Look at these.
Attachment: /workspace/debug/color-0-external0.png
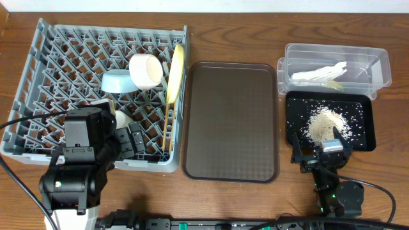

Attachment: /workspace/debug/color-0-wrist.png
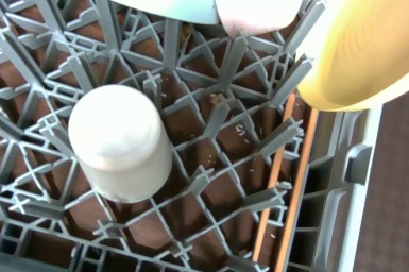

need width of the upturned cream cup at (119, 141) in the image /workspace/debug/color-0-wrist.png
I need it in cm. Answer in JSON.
{"estimate_cm": 6}
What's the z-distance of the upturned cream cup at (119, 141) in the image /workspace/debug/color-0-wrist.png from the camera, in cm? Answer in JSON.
{"estimate_cm": 21}
